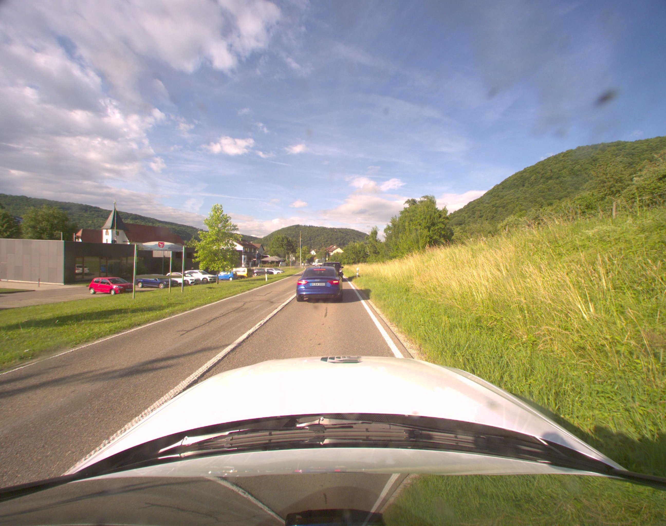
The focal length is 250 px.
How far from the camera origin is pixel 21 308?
15161 millimetres

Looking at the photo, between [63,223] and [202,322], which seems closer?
[202,322]

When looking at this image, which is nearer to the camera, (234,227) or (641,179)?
(234,227)

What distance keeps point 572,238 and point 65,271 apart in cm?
4376

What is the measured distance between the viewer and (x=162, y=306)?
1083cm

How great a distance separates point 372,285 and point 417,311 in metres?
7.44

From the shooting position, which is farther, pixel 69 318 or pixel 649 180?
pixel 649 180

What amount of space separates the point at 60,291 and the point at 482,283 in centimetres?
3597

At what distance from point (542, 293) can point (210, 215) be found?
2660 centimetres

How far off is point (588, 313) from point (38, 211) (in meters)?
89.5

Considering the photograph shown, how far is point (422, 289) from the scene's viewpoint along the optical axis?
9.84m

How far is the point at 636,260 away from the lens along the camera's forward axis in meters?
5.24

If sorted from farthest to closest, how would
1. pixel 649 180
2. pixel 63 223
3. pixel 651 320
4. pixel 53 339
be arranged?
1. pixel 63 223
2. pixel 649 180
3. pixel 53 339
4. pixel 651 320

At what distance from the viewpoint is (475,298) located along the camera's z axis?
6073 mm

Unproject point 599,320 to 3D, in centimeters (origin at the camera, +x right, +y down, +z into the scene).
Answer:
(403, 89, 384)

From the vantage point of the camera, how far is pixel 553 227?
8243 mm

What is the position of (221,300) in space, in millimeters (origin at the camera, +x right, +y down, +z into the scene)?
(-5125, 1677, 11003)

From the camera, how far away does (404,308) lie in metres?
6.98

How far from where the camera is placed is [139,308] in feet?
33.8

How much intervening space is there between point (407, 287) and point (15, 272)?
45.4 metres

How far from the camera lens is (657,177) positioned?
27086mm

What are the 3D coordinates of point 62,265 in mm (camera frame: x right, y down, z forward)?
(-31333, 490, 28351)

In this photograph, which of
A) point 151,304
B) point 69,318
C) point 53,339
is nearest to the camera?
point 53,339
